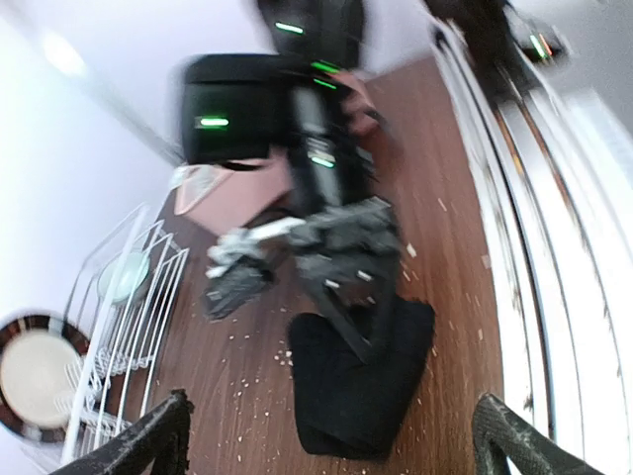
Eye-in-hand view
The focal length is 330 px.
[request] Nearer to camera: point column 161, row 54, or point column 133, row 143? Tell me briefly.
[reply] The closer one is point column 161, row 54.
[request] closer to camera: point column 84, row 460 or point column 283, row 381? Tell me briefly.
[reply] Point column 84, row 460 is closer.
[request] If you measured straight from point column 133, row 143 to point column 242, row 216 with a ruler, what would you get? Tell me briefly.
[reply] About 55.4 centimeters apart.
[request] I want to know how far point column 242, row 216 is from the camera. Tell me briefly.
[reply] 44.3 centimeters from the camera.
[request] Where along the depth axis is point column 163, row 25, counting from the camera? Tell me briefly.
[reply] It's 53.4 centimeters away.
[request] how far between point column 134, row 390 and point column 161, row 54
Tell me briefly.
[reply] About 67.0 centimeters apart.
